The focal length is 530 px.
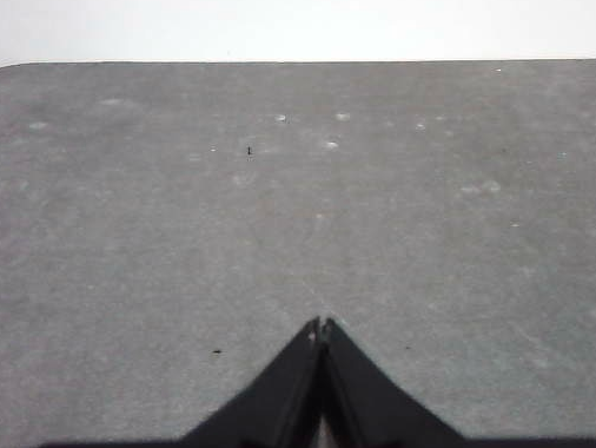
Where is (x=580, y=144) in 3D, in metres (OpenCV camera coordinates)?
(0.268, -0.076, 0.501)

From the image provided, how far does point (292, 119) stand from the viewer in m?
0.56

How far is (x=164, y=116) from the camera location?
56.8 cm

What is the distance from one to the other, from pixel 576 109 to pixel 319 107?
0.28m

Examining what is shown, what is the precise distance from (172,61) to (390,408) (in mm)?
714

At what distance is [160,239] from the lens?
0.38 m

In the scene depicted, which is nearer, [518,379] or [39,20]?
[518,379]

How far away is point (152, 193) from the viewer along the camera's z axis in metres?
0.43

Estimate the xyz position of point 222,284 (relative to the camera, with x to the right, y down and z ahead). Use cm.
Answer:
(-4.7, 3.8, 33.3)

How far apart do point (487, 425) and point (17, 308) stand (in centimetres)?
26.4

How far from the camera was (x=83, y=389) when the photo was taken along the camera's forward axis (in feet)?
0.88

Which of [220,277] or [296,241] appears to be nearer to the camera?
[220,277]

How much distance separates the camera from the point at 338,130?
53.5 cm

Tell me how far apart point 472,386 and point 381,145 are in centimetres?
28.7

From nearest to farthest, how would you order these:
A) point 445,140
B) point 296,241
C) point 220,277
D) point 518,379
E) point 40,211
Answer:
point 518,379, point 220,277, point 296,241, point 40,211, point 445,140

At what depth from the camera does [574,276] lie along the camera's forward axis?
33.3 cm

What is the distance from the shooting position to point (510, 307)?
12.21 inches

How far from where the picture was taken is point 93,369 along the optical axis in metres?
0.28

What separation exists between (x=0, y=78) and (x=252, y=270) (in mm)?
519

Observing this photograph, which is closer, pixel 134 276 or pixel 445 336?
pixel 445 336

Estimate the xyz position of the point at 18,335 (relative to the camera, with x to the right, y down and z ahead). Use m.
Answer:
(-0.152, 0.061, 0.300)

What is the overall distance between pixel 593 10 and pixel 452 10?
0.618 ft

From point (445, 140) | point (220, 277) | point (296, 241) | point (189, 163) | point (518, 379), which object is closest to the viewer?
point (518, 379)
